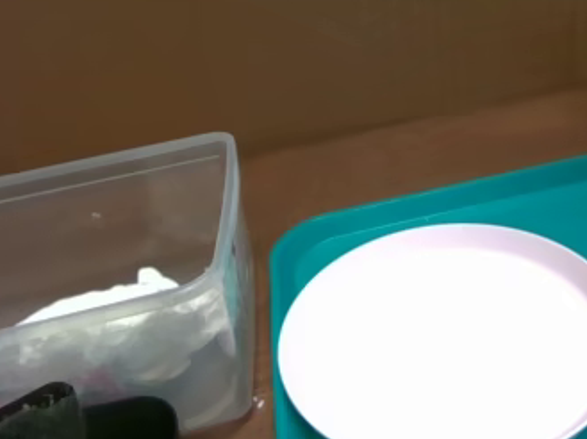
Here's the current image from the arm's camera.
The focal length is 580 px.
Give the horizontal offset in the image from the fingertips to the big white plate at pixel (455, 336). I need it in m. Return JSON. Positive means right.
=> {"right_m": 0.053}
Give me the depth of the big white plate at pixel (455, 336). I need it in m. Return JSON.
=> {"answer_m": 0.331}
